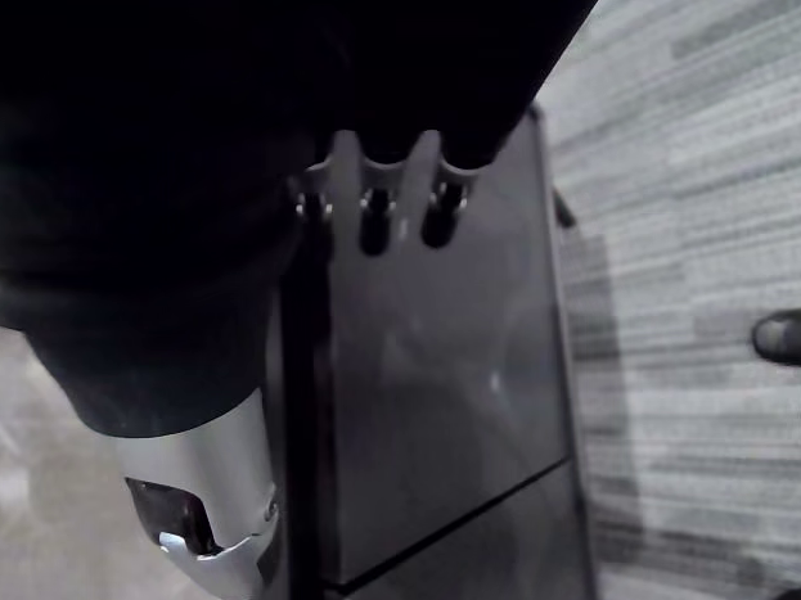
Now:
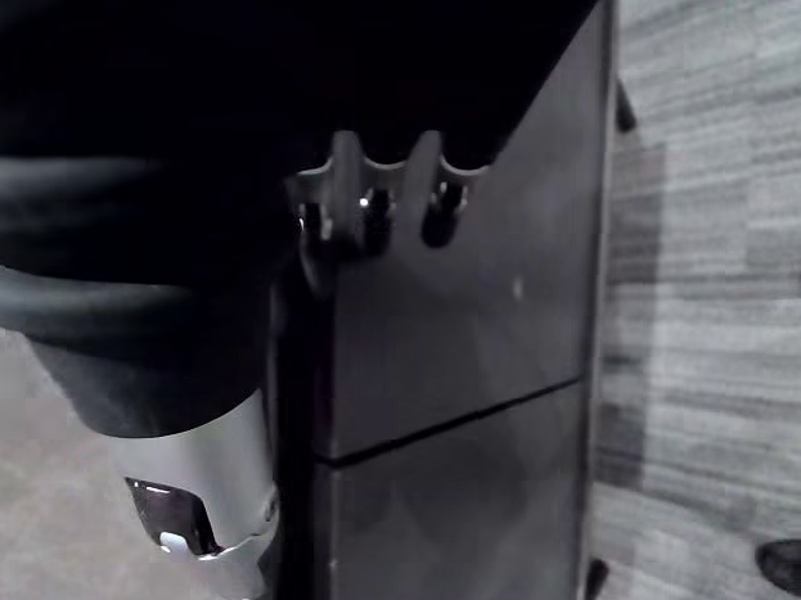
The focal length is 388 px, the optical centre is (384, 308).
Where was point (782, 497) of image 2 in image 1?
[780, 556]
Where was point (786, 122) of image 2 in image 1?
[702, 213]
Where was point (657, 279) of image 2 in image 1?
[619, 352]
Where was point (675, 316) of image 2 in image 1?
[645, 385]
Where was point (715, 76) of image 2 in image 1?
[636, 180]
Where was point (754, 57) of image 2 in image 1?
[666, 163]
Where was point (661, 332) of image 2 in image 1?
[635, 401]
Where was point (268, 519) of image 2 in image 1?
on the gripper
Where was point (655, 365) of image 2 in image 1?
[636, 434]
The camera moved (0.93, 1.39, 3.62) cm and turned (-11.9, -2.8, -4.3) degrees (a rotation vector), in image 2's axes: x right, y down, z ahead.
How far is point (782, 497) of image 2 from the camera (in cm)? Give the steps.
Match in image 1: (780, 556)
Lens distortion: too large to triangulate
Depth ≈ 45.1 cm
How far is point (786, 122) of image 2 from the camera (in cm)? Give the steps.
Match in image 1: (702, 213)
Lens distortion: too large to triangulate
Depth ≈ 44.4 cm
